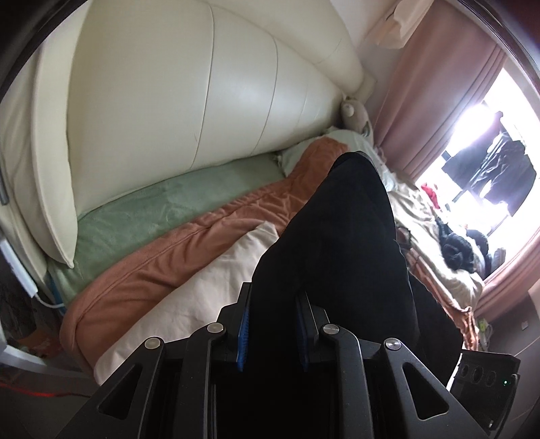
Point to a cream sheet.
Answer:
(189,297)
How far is the cream padded headboard at (189,88) from me, looking through this camera, in m?
Answer:
0.233
